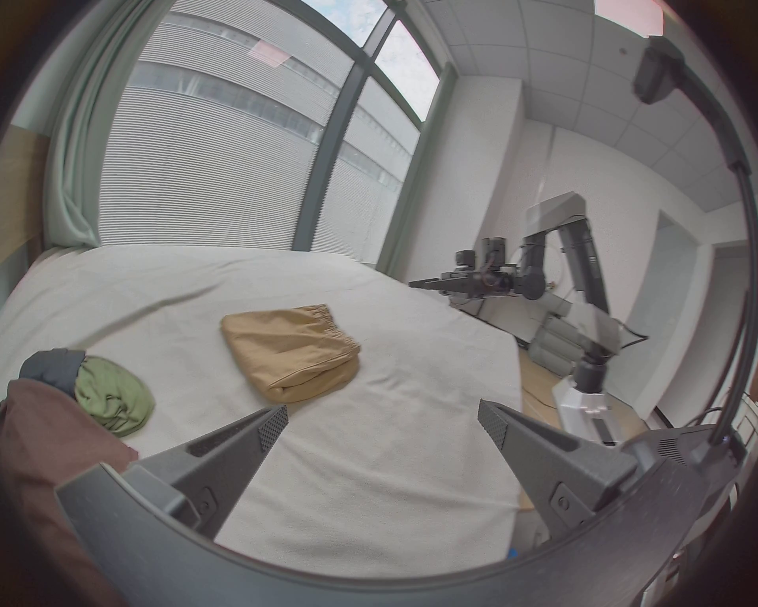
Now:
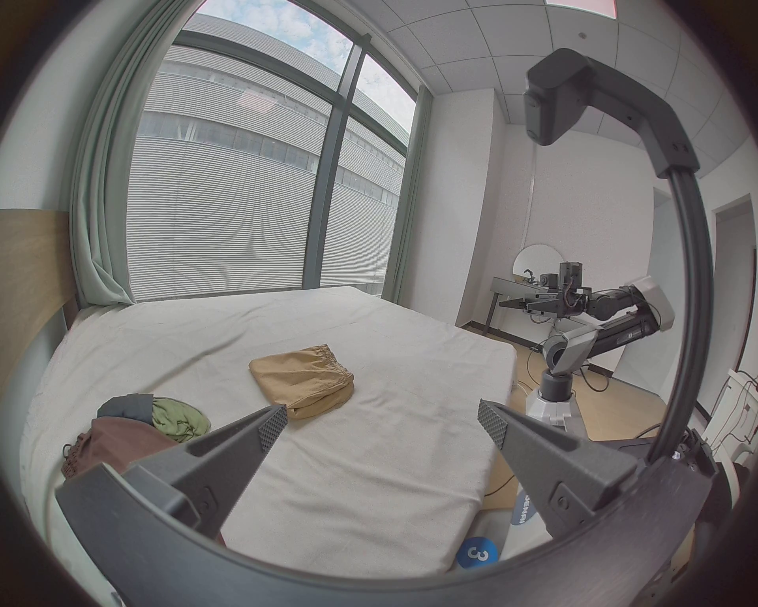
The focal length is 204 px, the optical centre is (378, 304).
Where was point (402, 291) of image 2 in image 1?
[395, 273]
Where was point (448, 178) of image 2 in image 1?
[460, 160]
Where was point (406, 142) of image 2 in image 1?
[423, 118]
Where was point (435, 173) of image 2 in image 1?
[447, 153]
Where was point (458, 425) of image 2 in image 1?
hidden
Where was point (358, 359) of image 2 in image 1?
[360, 330]
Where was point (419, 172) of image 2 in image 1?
[431, 152]
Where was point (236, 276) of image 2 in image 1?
[219, 226]
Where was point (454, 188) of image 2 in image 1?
[465, 171]
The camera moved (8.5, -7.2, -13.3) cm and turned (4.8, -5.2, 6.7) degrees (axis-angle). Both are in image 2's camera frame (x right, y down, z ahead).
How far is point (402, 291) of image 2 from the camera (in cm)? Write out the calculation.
In image 1: (395, 273)
Lens distortion: small
Corrected for the turn = (395, 273) rotated by (-4.8, 5.2, -6.7) degrees = (411, 287)
Parallax in x = 411 − 402 = 9 px, too small to triangulate
Depth ≈ 240.9 cm
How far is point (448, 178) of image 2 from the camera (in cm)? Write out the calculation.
In image 1: (460, 160)
Lens distortion: too large to triangulate
Depth ≈ 194.4 cm
